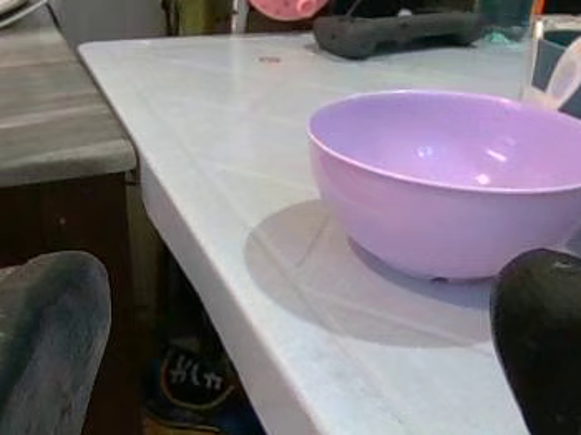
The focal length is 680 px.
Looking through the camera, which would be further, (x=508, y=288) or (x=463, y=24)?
(x=463, y=24)

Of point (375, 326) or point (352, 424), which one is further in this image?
point (375, 326)

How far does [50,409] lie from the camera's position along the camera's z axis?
7.4 cm

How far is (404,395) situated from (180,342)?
30.97 inches

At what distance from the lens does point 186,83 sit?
598 millimetres

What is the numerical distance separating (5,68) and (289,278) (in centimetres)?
41.9

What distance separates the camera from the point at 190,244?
0.357 m

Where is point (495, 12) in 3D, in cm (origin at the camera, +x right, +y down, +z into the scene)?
(23.5, -23.5, 79.9)

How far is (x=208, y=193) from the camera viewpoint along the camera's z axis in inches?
15.41

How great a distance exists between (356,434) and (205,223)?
0.547ft

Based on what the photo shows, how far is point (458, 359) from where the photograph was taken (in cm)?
26.2

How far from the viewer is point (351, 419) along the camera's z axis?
229mm

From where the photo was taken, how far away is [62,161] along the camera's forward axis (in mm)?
429

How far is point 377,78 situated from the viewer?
0.647 metres

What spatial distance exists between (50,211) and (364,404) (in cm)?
29.8

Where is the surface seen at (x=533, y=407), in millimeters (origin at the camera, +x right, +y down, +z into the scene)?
(32, 25, 89)

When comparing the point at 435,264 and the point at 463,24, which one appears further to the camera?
the point at 463,24

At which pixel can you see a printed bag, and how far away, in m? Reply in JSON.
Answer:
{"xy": [213, 427], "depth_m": 0.881}
